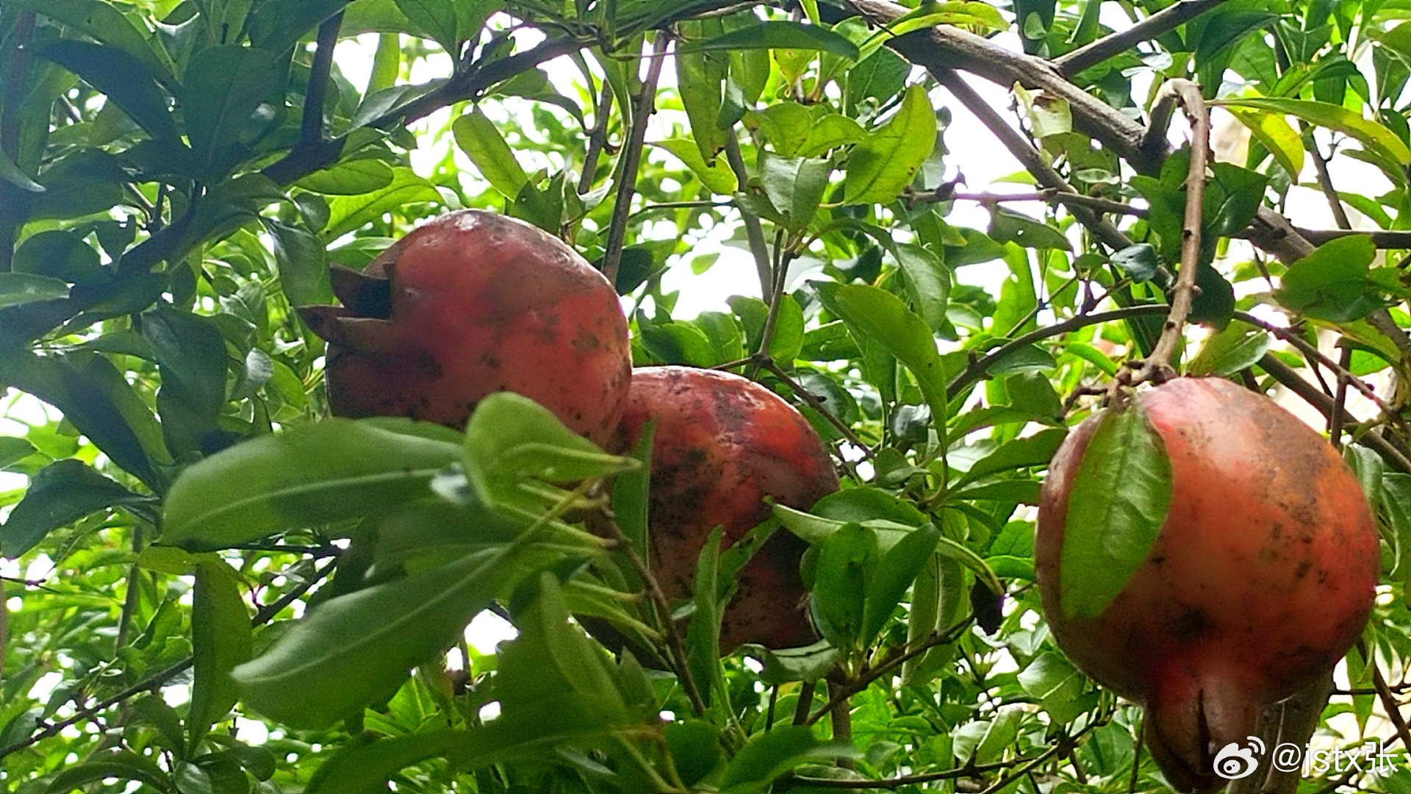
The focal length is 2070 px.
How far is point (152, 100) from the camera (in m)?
0.578
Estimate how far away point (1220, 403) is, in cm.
54.0
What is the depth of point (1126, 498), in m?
0.496
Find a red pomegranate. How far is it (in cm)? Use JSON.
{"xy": [476, 328], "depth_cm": 54.7}
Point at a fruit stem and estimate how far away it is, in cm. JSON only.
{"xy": [1188, 232], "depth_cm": 54.4}
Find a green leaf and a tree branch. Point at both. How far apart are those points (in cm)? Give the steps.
Green leaf: at (371, 640), depth ≈ 43.0 cm
Tree branch: at (634, 157), depth ≈ 66.2 cm
Difference across the image ≈ 13.6 cm
Depth difference = 66.2 - 43.0 = 23.2 cm
Straight-line distance = √(difference across the image² + depth difference²) = √(13.6² + 23.2²) = 26.9 cm
